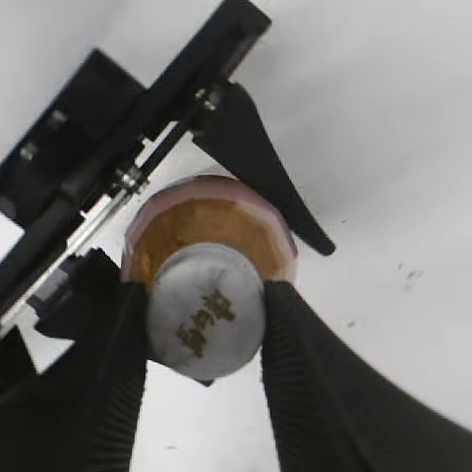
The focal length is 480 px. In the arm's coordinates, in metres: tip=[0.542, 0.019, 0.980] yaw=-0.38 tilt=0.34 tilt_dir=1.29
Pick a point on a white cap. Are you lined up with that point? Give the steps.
White cap: pixel (205, 310)
Spot straight below the gripper: (207, 318)
Gap right in the image ≈ 0.000 m
Gap up in the image ≈ 0.008 m
Image right, in the arm's axes = (cos(yaw), sin(yaw)) = (cos(-0.38), sin(-0.38)) = (0.929, -0.371)
Image up, in the arm's axes = (-sin(yaw), cos(yaw)) = (0.371, 0.929)
Move = gap right × image right + gap up × image up = 0.000 × (0.929, -0.371) + 0.008 × (0.371, 0.929) = (0.003, 0.007) m
Goal = tip + move = (0.542, 0.019) + (0.003, 0.007) = (0.545, 0.026) m
Length of the move = √(0.003² + 0.007²) = 0.008 m
Lined up (within 0.02 m)? 0.008 < 0.02, so yes
